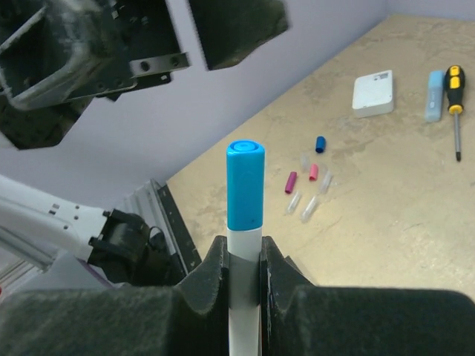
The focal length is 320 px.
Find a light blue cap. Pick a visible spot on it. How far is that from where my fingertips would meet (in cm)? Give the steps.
Where the fingertips would meet: at (245, 239), depth ≈ 14.8 cm
Light blue cap: at (245, 151), depth ≈ 10.0 cm
Forward = object depth - fingertip depth = 10.0 - 14.8 = -4.8 cm
Right of the fingertips ≈ 0.0 cm
Down from the fingertips ≈ -3.6 cm
Distance = √(forward² + right² + down²) = √((-4.8)² + 0.0² + (-3.6)²) = 6.0 cm
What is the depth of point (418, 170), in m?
0.468
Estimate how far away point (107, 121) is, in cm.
66.4
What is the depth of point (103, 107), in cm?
64.8
